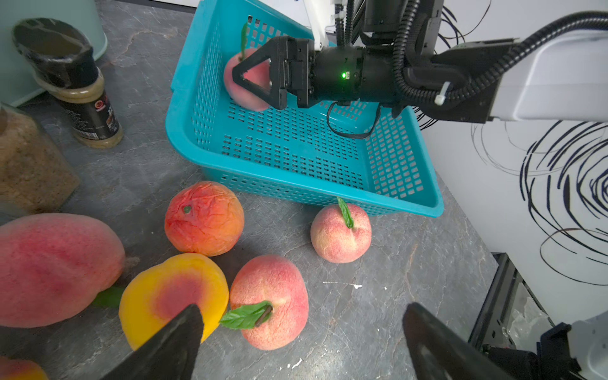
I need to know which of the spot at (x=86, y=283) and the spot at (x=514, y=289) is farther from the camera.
the spot at (x=514, y=289)
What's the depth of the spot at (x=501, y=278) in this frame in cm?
49.0 centimetres
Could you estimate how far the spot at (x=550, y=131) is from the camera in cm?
43.6 centimetres
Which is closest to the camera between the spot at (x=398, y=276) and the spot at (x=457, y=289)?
the spot at (x=398, y=276)
